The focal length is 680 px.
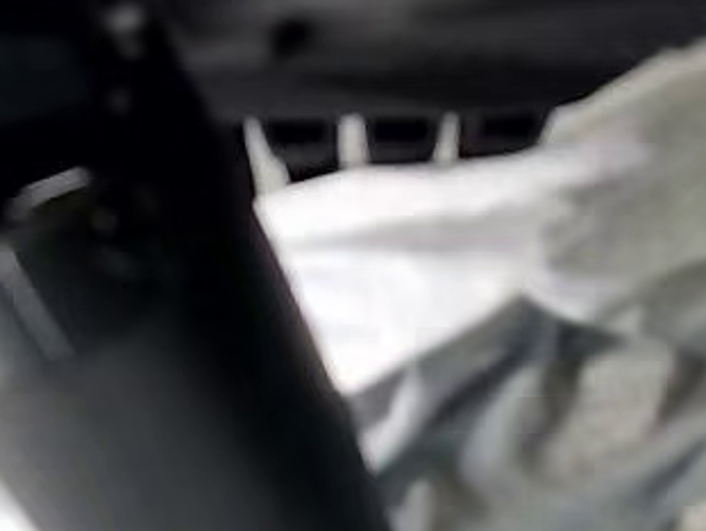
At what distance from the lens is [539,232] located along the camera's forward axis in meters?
0.15

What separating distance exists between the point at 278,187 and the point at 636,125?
0.09 m

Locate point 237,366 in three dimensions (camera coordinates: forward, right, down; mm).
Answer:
(71, -12, 10)

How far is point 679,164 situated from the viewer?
151mm

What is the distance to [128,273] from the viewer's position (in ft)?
0.21

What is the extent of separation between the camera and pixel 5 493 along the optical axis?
0.230 feet

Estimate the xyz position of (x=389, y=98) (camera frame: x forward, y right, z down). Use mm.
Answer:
(76, 4, -19)

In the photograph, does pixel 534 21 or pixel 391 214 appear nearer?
pixel 534 21

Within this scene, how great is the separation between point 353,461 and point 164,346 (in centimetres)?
3.1

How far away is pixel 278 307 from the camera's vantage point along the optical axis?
0.07 meters

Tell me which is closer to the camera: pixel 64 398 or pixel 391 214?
pixel 64 398

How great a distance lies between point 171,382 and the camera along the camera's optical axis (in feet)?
0.22

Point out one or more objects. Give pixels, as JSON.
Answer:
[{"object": "cloth", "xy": [673, 205]}]

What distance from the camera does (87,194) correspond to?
0.06 metres

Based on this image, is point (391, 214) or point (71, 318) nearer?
point (71, 318)

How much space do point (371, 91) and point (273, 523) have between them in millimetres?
49

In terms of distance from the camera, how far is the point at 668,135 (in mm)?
161

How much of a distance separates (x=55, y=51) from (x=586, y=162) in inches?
4.90
